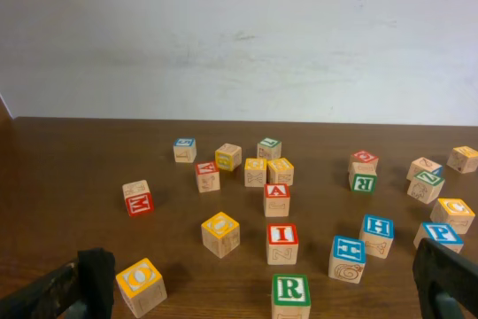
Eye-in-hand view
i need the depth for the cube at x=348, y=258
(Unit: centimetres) 27.1 cm
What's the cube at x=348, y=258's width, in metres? 0.032 m
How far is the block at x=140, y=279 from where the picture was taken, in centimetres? 24.9 cm
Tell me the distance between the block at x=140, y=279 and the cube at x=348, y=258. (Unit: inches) 7.5 in
